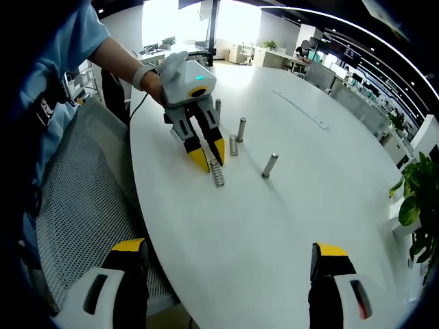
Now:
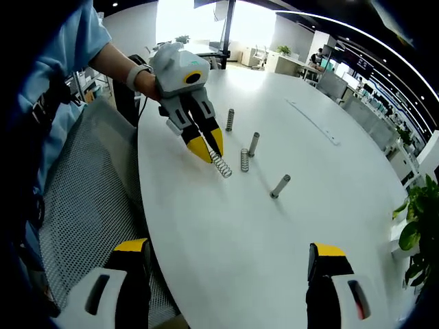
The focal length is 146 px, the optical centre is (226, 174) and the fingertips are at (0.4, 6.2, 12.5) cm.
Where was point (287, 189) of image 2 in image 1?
[277, 168]
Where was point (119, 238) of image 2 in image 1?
[115, 233]
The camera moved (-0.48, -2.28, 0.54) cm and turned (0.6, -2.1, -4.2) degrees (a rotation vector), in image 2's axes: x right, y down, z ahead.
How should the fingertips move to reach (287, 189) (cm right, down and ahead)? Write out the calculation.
In image 1: (277, 168)
Lens distortion: too large to triangulate
Depth by eye: about 27.2 cm
Right of the camera: about 12.1 cm
Down from the camera: about 2.9 cm
Offset = (right, down, depth) - fingertips = (12.1, 2.9, 27.2) - (0.4, 6.2, 12.5) = (11.7, -3.3, 14.7) cm
Between the fingers? no
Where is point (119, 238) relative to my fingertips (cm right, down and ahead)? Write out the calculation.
In image 1: (115, 233)
Lens distortion: too large to triangulate
Depth by eye: about 16.5 cm
Right of the camera: about -16.7 cm
Down from the camera: about 10.0 cm
Offset = (right, down, depth) - fingertips = (-16.7, 10.0, 16.5) - (0.4, 6.2, 12.5) = (-17.1, 3.8, 4.0) cm
Between the fingers? no
